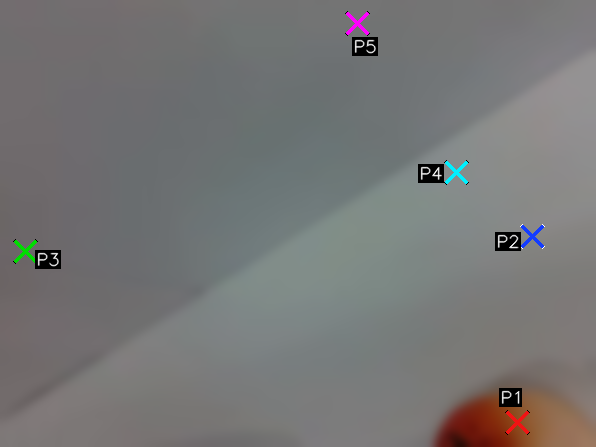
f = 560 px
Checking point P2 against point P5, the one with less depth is point P5.
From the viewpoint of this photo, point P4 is 270 mm away.
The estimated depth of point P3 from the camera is 300 mm.
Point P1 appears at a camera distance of 186 mm.
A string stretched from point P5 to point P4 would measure 101 mm.
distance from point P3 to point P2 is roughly 249 mm
